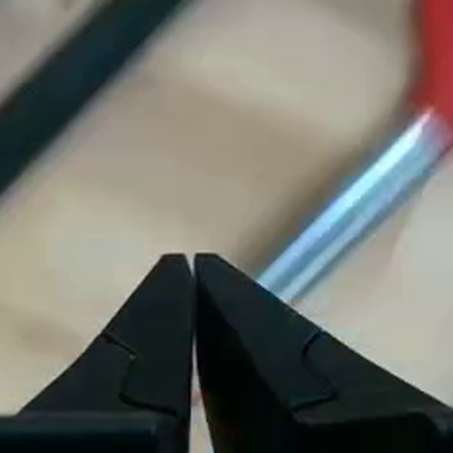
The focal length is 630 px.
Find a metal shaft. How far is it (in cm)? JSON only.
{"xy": [378, 189], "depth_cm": 18.9}
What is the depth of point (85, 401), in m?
0.06
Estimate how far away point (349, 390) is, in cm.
6.3
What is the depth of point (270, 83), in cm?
19.0
